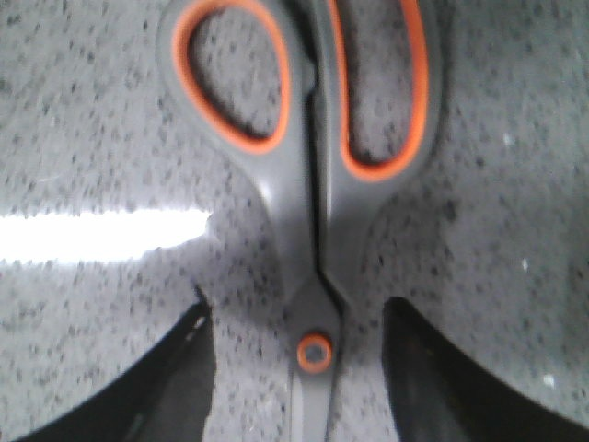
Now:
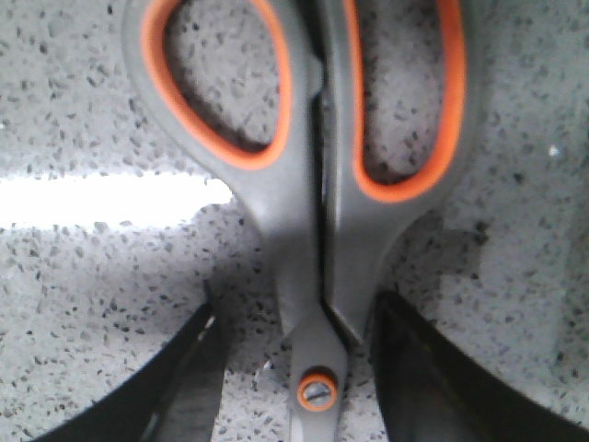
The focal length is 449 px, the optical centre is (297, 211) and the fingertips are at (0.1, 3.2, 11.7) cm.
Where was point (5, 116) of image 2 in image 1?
[56, 114]
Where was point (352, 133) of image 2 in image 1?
[339, 121]
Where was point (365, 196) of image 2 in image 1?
[351, 176]
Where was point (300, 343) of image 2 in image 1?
[299, 308]
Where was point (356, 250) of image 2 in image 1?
[345, 223]
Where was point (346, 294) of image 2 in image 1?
[337, 263]
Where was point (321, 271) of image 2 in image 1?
[316, 243]
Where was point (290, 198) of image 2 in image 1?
[289, 179]
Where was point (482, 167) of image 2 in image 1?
[448, 154]
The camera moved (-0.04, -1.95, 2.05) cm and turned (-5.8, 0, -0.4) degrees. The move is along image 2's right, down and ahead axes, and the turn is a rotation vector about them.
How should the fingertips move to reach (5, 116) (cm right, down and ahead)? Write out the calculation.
Match in image 1: (56, 114)
Lens distortion: small
With the camera's turn undone = (56, 114) rotated by (5.8, 0, 0.4) degrees = (50, 63)
Disparity in y = 63 - 116 = -53 px
Pixels from centre = 63 - 211 = -148 px
Depth = (focal length * move down - pixels from centre * move ahead) / disparity = (449 * (-1.95) - (-148) * 2.05) / (-53) = (-875.55 - (-303.4)) / (-53) = -572.15 / (-53) = 10.8 cm
Right of the camera = (x - centre x) * depth / focal length = (5 - 297) * 10.8 / 449 = -7.0 cm
Down from the camera = (y - centre y) * depth / focal length = (116 - 211) * 10.8 / 449 = -2.3 cm
Offset = (right, down, depth) - fingertips = (-7.0, -2.3, 10.8) - (0.1, 3.2, 11.7) = (-7.1, -5.5, -0.9) cm
If I closed now, would that point be between the fingertips? no
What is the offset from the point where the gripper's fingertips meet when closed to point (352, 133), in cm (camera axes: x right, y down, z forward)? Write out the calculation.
Match in image 1: (339, 121)
Lens distortion: small
With the camera's turn undone = (339, 121) rotated by (5.8, 0, 0.4) degrees = (341, 73)
Disparity in y = 73 - 133 = -60 px
Pixels from centre = 73 - 211 = -138 px
Depth = (focal length * move down - pixels from centre * move ahead) / disparity = (449 * (-1.95) - (-138) * 2.05) / (-60) = (-875.55 - (-282.9)) / (-60) = -592.65 / (-60) = 9.9 cm
Right of the camera = (x - centre x) * depth / focal length = (352 - 297) * 9.9 / 449 = 1.2 cm
Down from the camera = (y - centre y) * depth / focal length = (133 - 211) * 9.9 / 449 = -1.7 cm
Offset = (right, down, depth) - fingertips = (1.2, -1.7, 9.9) - (0.1, 3.2, 11.7) = (1.1, -4.9, -1.8) cm
If I closed now, would that point be between the fingertips? no
